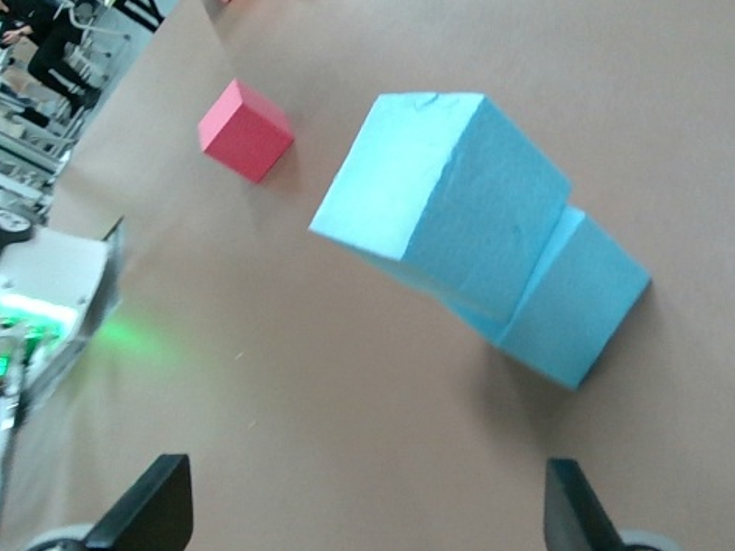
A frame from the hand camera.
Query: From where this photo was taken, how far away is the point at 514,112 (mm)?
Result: 358 mm
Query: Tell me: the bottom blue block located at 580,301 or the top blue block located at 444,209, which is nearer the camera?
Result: The top blue block
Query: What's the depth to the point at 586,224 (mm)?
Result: 217 mm
